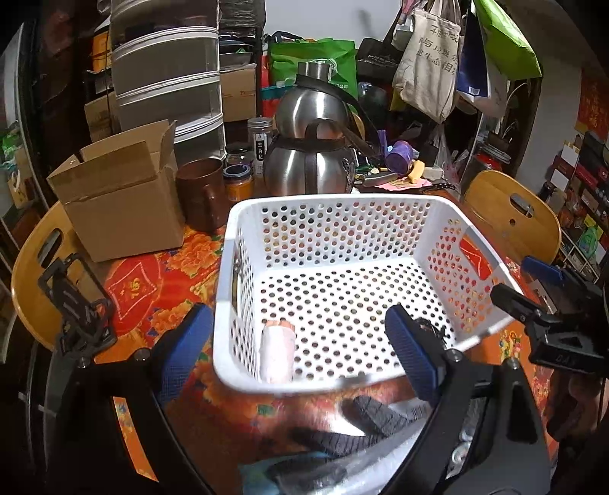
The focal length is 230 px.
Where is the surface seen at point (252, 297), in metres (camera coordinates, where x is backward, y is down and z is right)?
(-0.291, 0.074, -0.060)

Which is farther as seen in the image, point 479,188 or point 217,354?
point 479,188

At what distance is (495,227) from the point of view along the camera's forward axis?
0.597m

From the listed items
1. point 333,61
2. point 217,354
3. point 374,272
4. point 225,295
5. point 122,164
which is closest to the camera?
point 217,354

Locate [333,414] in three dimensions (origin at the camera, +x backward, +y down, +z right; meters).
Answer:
(-0.201, 0.190, 0.038)

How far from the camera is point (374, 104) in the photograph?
939 mm

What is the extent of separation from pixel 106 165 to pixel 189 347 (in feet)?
1.002

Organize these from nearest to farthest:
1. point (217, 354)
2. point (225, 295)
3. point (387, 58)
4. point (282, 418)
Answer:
point (217, 354)
point (225, 295)
point (282, 418)
point (387, 58)

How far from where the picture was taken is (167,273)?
0.335 meters

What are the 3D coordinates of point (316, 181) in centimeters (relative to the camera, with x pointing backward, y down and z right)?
(-35.1, -9.1, 2.8)

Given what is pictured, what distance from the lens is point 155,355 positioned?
6.9 cm

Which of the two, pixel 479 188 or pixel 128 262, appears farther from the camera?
pixel 479 188

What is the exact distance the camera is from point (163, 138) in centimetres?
26.5

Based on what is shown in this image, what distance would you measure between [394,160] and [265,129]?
1.083 feet

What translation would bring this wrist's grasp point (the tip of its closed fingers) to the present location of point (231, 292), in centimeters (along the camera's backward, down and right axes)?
(-4.7, 0.6, -5.3)

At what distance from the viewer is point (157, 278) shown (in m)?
0.325

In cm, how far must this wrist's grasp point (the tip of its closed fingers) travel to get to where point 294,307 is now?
17.0

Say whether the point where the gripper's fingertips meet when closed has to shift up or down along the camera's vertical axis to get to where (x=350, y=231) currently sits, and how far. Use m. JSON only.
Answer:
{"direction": "up", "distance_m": 0.047}

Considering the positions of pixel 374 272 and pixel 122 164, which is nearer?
pixel 122 164

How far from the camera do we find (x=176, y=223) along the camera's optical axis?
13.90 inches

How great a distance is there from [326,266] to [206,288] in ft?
0.595

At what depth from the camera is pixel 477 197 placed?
24.12 inches

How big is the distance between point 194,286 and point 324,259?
19.7 cm

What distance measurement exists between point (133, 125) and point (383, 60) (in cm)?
117.6

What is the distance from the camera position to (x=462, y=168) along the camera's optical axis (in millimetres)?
761

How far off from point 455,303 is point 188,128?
1.777 feet

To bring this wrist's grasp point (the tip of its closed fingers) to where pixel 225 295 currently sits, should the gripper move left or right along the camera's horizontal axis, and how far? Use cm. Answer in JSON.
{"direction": "left", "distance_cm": 5.5}
